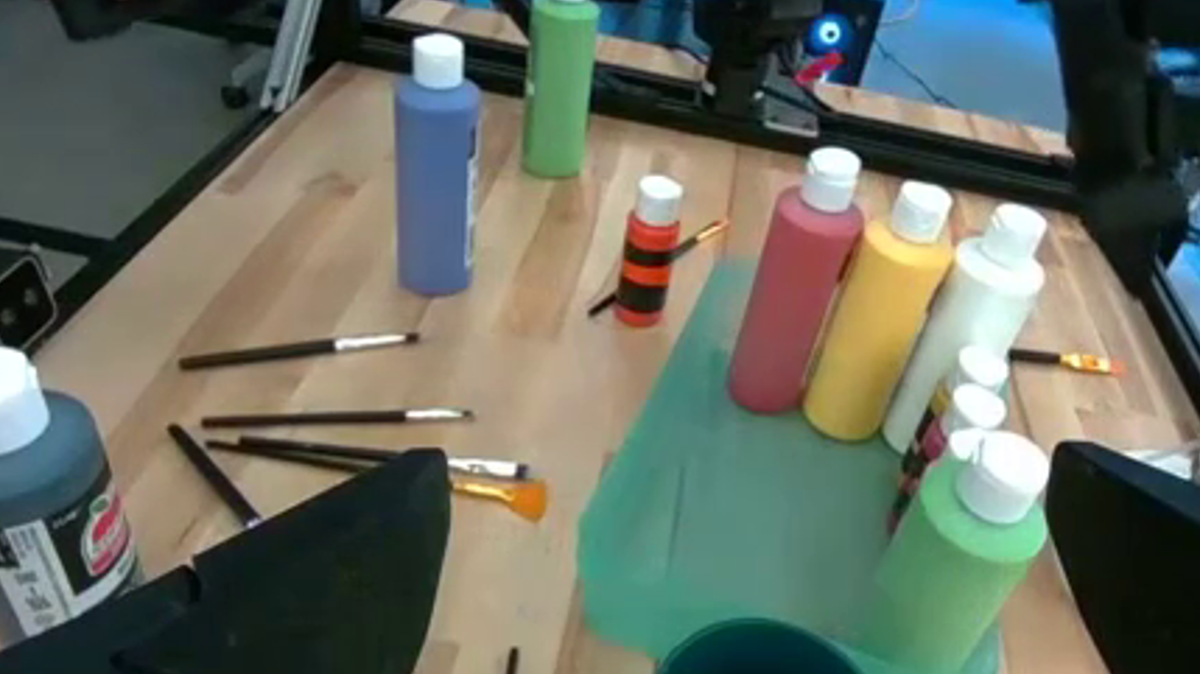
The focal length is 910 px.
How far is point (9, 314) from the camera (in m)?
0.467
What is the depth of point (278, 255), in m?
0.597
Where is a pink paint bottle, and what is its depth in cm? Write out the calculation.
Position in the image: (818, 222)
Edges: (758, 266), (835, 292)
Apparent size = √((835 - 758)² + (292 - 266)²) = 81 px
Actual size ≈ 4.5 cm
Depth = focal length × actual size / apparent size = 910 × 4.5 / 81 = 50.6 cm
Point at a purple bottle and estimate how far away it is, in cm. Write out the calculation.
Position in the image: (432, 96)
Edges: (398, 165), (476, 165)
Apparent size = 476 - 398 = 78 px
Actual size ≈ 4.5 cm
Depth = focal length × actual size / apparent size = 910 × 4.5 / 78 = 52.5 cm
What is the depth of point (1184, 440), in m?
0.618
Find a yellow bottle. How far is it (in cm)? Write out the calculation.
Position in the image: (899, 264)
Edges: (841, 293), (918, 327)
Apparent size = √((918 - 841)² + (327 - 293)²) = 84 px
Actual size ≈ 4.5 cm
Depth = focal length × actual size / apparent size = 910 × 4.5 / 84 = 48.8 cm
